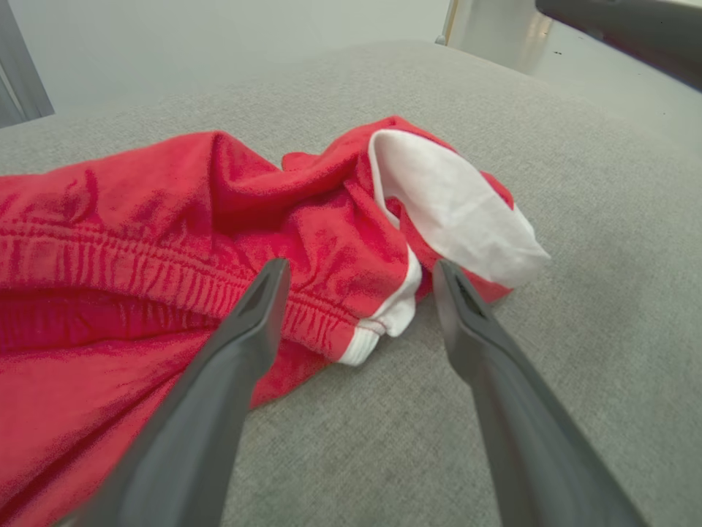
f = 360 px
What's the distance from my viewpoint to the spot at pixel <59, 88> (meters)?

0.471 meters.

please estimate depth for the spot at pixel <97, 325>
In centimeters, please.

10.5 centimeters.

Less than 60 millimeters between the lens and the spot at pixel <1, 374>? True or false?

False.

